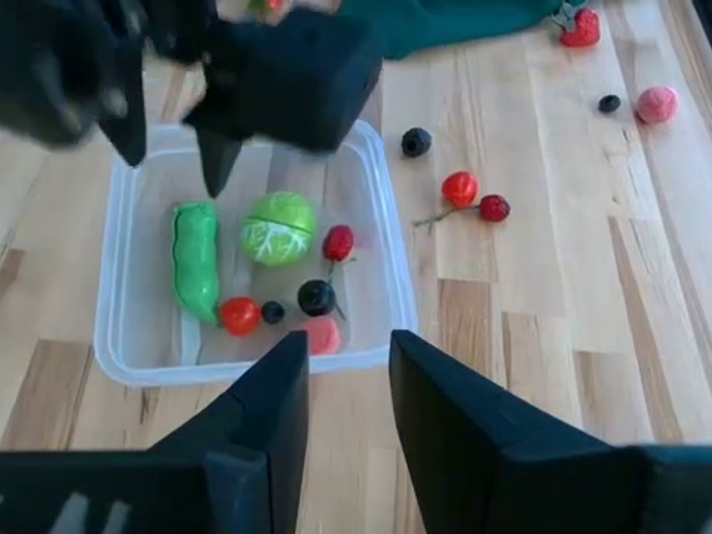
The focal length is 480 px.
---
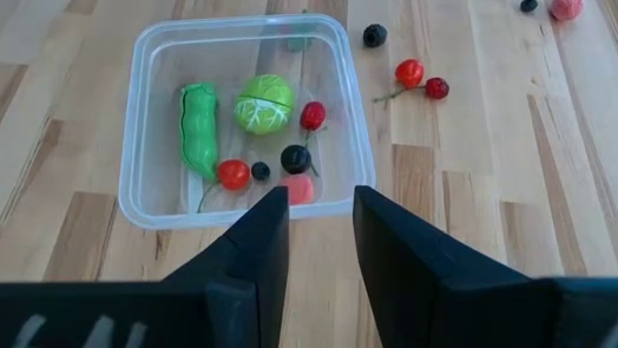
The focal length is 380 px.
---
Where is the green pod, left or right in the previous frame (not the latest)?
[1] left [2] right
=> 1
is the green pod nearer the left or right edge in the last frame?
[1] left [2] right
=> 1
